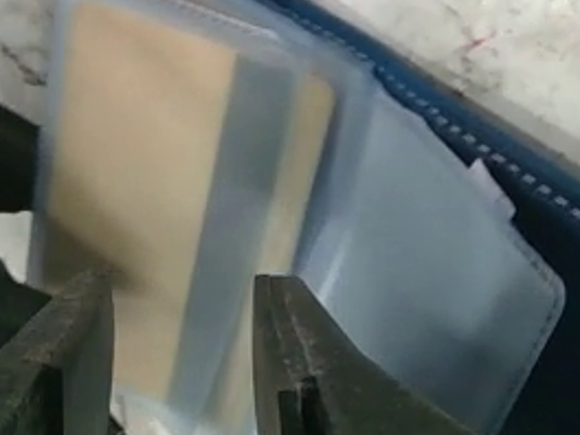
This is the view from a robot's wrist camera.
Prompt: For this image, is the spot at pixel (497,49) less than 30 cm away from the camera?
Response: Yes

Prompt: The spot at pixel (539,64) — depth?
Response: About 15 cm

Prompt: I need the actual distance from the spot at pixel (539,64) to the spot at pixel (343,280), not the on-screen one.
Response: About 5 cm

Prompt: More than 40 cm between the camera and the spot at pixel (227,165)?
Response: No

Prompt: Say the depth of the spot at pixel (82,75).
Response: About 18 cm

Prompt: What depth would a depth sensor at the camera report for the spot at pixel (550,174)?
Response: About 14 cm

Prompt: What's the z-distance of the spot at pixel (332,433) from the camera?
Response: About 9 cm

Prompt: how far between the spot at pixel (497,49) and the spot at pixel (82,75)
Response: About 8 cm

